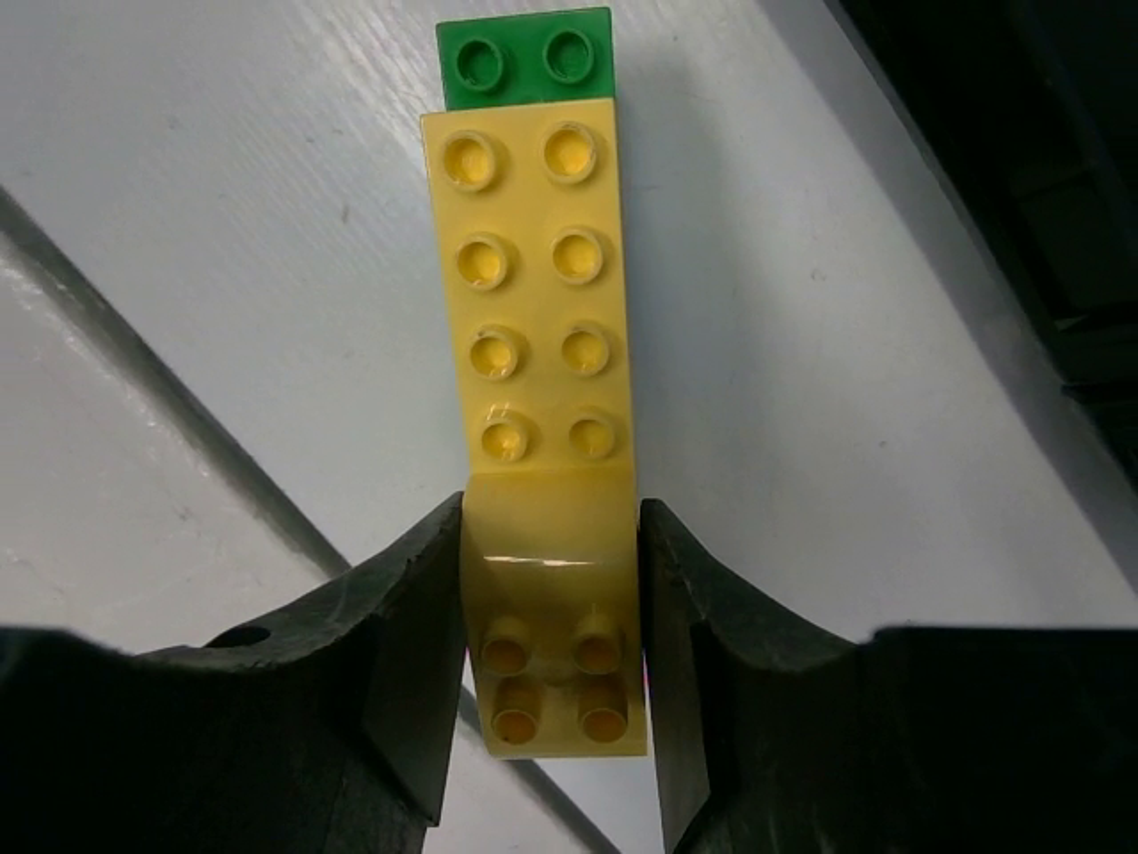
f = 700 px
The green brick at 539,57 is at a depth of 12 cm.
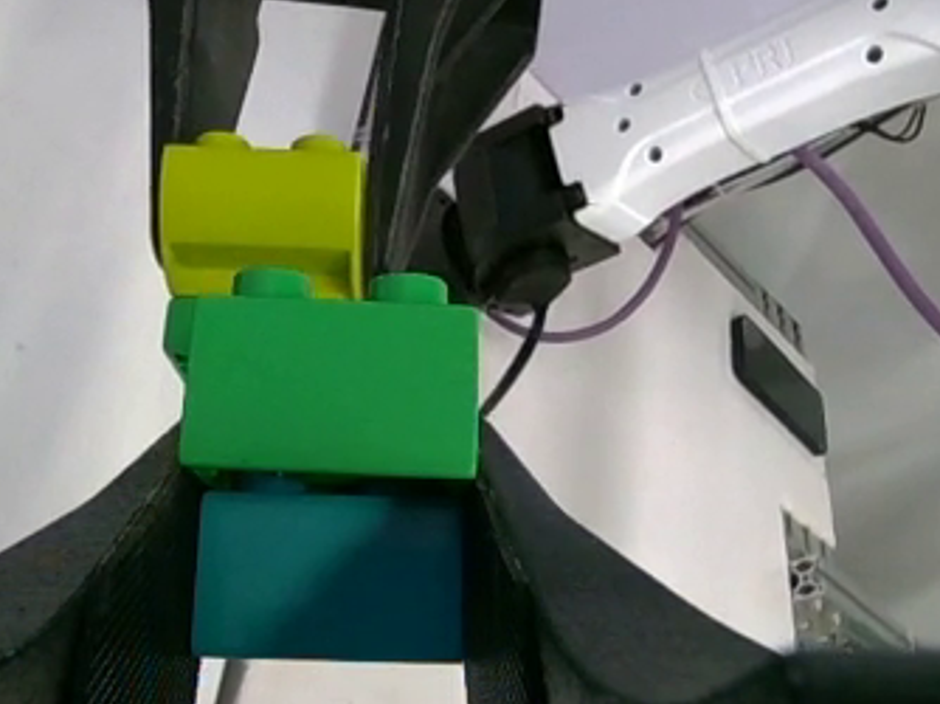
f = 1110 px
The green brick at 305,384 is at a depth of 11 cm.
